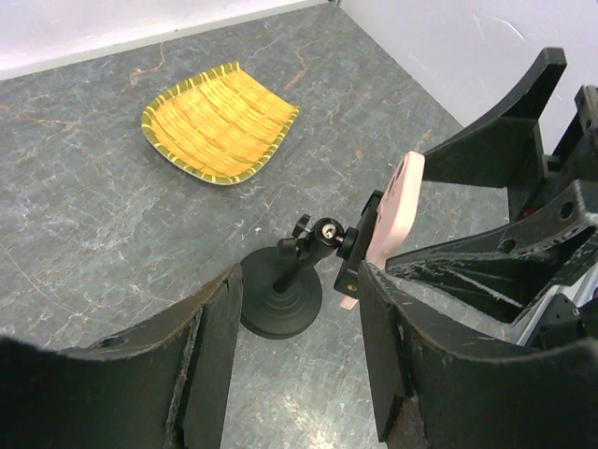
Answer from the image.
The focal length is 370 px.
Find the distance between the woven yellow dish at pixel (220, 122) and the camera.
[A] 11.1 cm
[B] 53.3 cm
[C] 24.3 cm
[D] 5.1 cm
[B] 53.3 cm
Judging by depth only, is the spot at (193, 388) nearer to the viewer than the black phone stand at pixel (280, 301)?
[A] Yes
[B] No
[A] Yes
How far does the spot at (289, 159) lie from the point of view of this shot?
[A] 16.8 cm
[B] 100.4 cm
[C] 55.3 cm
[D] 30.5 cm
[C] 55.3 cm
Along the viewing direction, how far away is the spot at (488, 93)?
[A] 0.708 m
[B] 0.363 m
[A] 0.708 m
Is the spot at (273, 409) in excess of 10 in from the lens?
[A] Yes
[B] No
[A] Yes
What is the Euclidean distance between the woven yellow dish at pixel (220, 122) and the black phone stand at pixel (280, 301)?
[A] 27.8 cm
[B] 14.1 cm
[A] 27.8 cm
